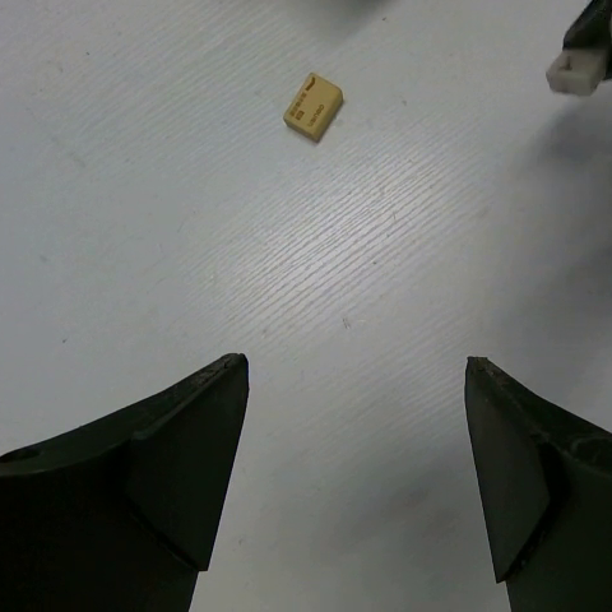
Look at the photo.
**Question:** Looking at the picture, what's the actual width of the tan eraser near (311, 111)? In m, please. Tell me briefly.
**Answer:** The tan eraser near (311, 111) has a width of 0.025 meters.

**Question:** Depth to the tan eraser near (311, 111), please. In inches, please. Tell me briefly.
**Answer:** The tan eraser near (311, 111) sits 11.5 inches from the camera.

